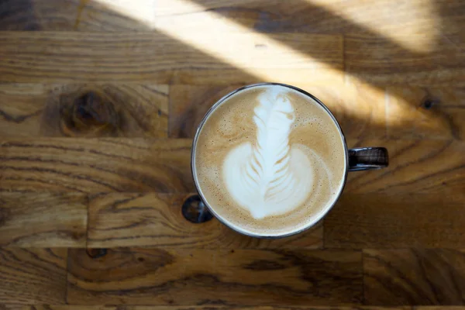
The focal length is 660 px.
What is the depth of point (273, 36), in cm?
51.9
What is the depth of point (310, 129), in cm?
45.4
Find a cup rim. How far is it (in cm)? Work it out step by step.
Position in the image: (220, 217)
Opposite edges: (201, 119), (333, 204)
Span in pixels = √((333 − 201)² + (204 − 119)²) = 157 px
Real span ≈ 10.6 cm
Depth = focal length × real span / span in pixels = 660 × 10.6 / 157 = 44.6 cm
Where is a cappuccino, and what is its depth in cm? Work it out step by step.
Position in the image: (269, 160)
Opposite edges: (193, 163), (345, 157)
Span in pixels = √((345 − 193)² + (163 − 157)²) = 152 px
Real span ≈ 10.4 cm
Depth = focal length × real span / span in pixels = 660 × 10.4 / 152 = 45.2 cm
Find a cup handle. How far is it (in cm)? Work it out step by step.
Position in the image: (367, 158)
Opposite edges: (349, 160), (387, 156)
Span in pixels = √((387 − 349)² + (160 − 156)²) = 38 px
Real span ≈ 2.6 cm
Depth = focal length × real span / span in pixels = 660 × 2.6 / 38 = 45.2 cm
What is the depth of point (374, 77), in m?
0.52
